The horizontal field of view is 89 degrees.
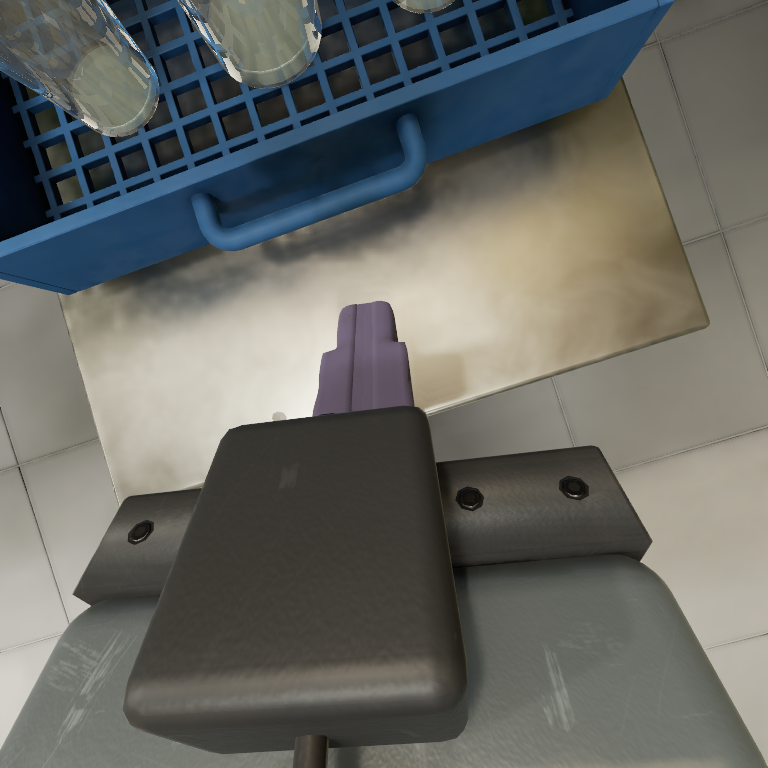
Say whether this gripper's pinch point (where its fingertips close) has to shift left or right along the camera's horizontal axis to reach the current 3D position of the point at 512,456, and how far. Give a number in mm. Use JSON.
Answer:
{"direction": "right", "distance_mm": 30}

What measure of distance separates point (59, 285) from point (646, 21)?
0.37 metres

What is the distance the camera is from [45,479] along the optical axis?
2.214 ft

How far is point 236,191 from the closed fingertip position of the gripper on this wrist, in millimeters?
135

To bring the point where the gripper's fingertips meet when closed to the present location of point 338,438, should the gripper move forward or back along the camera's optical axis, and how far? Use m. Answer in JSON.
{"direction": "back", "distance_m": 0.103}

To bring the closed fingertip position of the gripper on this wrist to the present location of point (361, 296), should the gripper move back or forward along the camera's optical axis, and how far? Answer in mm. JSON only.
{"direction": "forward", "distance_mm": 135}

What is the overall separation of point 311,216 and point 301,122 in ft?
0.32

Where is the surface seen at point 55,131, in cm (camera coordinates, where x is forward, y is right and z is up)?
(27.0, -22.8, 17.5)

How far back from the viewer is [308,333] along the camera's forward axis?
295mm

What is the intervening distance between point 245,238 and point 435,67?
17.0cm

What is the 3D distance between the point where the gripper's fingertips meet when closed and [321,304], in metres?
0.15

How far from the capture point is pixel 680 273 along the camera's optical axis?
0.27 meters

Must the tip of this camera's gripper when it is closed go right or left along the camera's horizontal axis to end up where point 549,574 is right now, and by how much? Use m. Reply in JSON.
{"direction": "right", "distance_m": 0.029}

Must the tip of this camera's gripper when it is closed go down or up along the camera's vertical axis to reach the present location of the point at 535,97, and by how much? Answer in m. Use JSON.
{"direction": "up", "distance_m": 0.145}

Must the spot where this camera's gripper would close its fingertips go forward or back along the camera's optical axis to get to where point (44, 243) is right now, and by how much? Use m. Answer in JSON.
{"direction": "forward", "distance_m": 0.055}

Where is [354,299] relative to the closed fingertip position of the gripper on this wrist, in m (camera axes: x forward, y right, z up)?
(0.136, -0.017, 0.043)

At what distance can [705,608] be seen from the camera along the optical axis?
600 mm

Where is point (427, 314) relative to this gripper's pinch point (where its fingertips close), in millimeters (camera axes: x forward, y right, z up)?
(131, 38, 31)

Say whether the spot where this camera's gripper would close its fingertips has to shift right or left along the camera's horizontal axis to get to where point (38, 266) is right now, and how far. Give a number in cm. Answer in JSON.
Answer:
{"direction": "left", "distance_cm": 20.1}

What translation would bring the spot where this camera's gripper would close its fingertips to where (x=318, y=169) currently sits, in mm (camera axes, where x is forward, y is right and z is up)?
(69, -33, 104)
